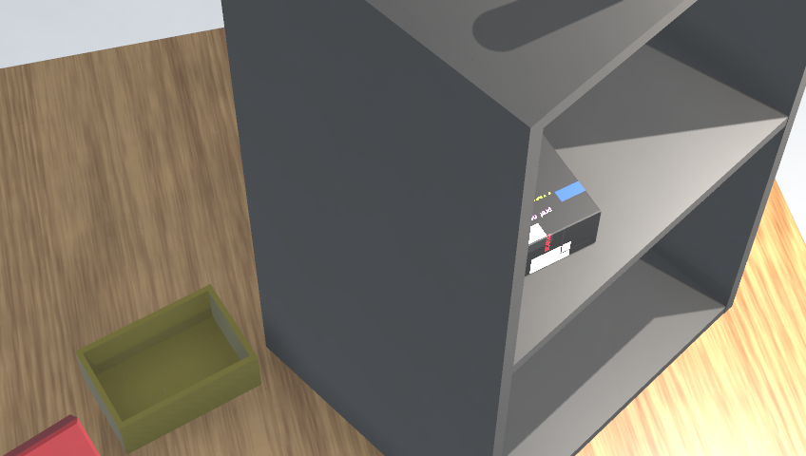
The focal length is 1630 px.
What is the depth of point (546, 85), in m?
0.799
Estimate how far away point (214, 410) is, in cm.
126.8
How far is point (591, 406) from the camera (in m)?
1.261
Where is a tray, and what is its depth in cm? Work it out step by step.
Pixel: (169, 368)
Edges: (98, 404), (240, 330)
Span in pixels = √((240 − 98)² + (404 − 330)²) = 160 px
Physical span ≈ 12.0 cm
Depth = focal length × physical span / span in pixels = 1630 × 12.0 / 160 = 122.2 cm
